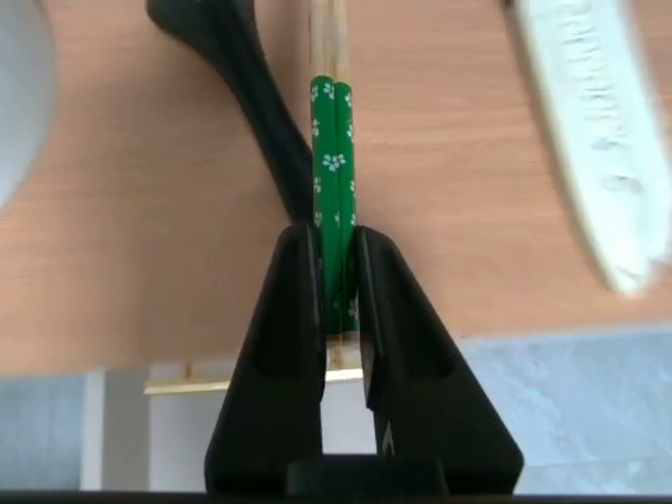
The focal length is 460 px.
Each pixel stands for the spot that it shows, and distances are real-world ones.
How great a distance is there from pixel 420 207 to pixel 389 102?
0.182ft

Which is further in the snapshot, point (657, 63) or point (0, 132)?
point (657, 63)

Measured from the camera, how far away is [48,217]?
19.1 cm

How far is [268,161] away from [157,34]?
0.311 feet

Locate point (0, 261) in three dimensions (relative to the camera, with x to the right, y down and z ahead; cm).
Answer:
(-14.3, 0.4, 18.3)

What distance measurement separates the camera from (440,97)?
8.72 inches

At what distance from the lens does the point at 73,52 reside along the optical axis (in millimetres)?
209

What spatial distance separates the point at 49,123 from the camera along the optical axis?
0.644ft

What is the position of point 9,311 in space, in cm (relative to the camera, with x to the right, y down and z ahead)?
(-13.5, 2.5, 17.8)

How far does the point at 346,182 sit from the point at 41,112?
0.150m

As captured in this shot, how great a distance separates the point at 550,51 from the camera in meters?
0.222

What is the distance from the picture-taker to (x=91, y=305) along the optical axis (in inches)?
7.13

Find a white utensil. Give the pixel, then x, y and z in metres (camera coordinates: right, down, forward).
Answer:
(598, 126), at (0.118, -0.057, 0.215)

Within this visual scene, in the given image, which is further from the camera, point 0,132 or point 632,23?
point 632,23

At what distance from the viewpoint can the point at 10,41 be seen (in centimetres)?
16.8

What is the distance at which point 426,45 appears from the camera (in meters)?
0.232

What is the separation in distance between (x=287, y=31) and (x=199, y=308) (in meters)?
0.143
